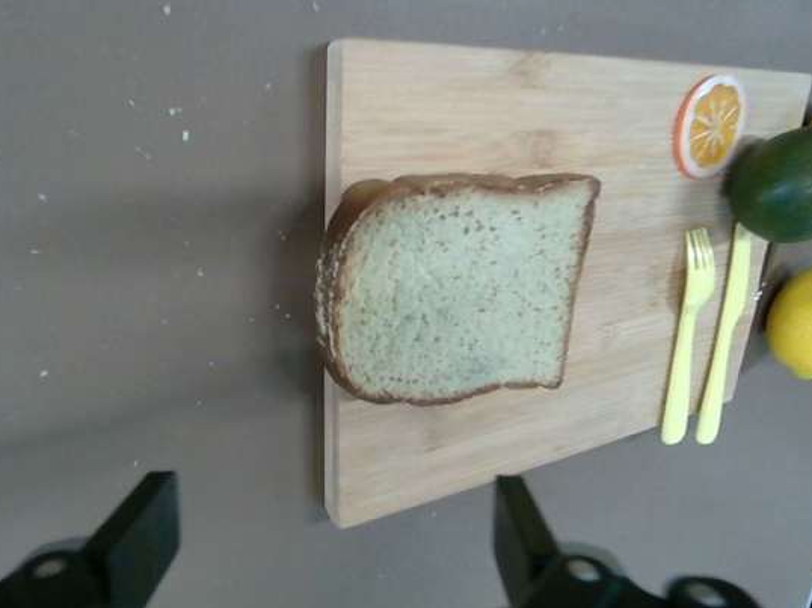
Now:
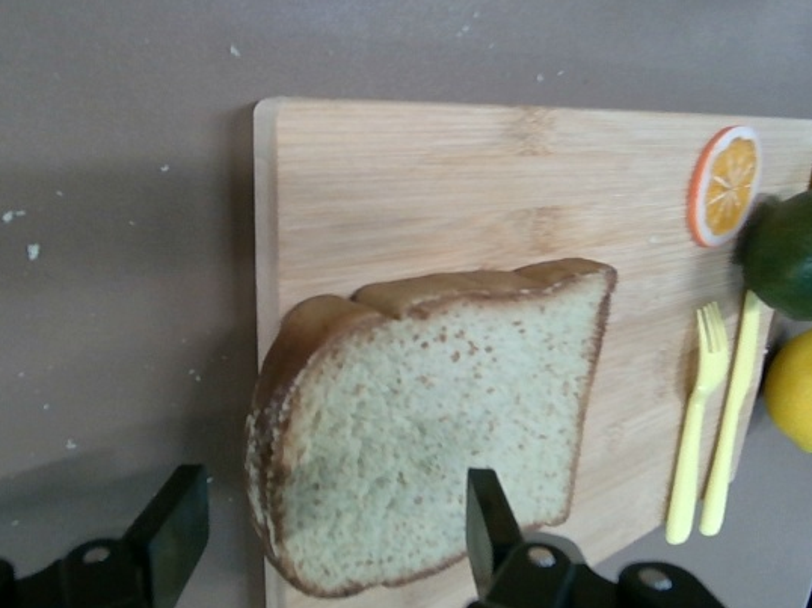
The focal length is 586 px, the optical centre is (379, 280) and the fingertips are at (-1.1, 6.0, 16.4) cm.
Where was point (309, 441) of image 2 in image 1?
[358, 275]
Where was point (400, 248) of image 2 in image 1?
[428, 151]
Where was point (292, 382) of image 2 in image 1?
[348, 229]
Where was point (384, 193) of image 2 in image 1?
[417, 109]
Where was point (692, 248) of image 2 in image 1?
[679, 177]
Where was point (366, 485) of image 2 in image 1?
[398, 318]
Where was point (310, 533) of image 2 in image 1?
[357, 345]
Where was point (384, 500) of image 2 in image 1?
[411, 333]
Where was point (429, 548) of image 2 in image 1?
[445, 380]
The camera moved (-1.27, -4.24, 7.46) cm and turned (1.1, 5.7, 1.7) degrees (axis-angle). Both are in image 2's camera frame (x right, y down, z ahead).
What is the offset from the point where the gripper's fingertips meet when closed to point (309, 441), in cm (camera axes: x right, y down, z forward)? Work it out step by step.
Same point in image 1: (358, 275)
Lens distortion: small
Without the rotation = (358, 275) rotated by (-1.1, -5.7, -1.7) degrees = (299, 288)
Parallax in y = 288 − 441 = -153 px
Pixels from centre = 288 − 280 = 8 px
Depth = (focal length × move down − pixels from centre × move ahead) ÷ parallax = (586 × (-4.24) − 8 × 7.46) ÷ (-153) = (-2484.64 − 59.68) ÷ (-153) = -2544.32 ÷ (-153) = 16.6 cm
Right of the camera = (x − centre x) × depth ÷ focal length = (309 − 379) × 16.6 ÷ 586 = -2.0 cm
Down from the camera = (y − centre y) × depth ÷ focal length = (441 − 280) × 16.6 ÷ 586 = 4.6 cm
From the fingertips = (right, down, depth) − fingertips = (-2.0, 4.6, 16.6) − (-1.1, 6.0, 16.4) = (-0.9, -1.4, 0.2) cm
Between the fingers? maybe
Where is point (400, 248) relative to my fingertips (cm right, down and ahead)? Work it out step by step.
Same point in image 1: (428, 151)
Lens distortion: small
Without the rotation = (428, 151) rotated by (-1.1, -5.7, -1.7) degrees = (366, 163)
Parallax in y = 163 − 248 = -85 px
Pixels from centre = 163 − 280 = -117 px
Depth = (focal length × move down − pixels from centre × move ahead) ÷ parallax = (586 × (-4.24) − (-117) × 7.46) ÷ (-85) = (-2484.64 − (-872.82)) ÷ (-85) = -1611.82 ÷ (-85) = 19.0 cm
Right of the camera = (x − centre x) × depth ÷ focal length = (400 − 379) × 19.0 ÷ 586 = 0.7 cm
Down from the camera = (y − centre y) × depth ÷ focal length = (248 − 280) × 19.0 ÷ 586 = -1.0 cm
From the fingertips = (right, down, depth) − fingertips = (0.7, -1.0, 19.0) − (-1.1, 6.0, 16.4) = (1.8, -7.0, 2.6) cm
Between the fingers? no
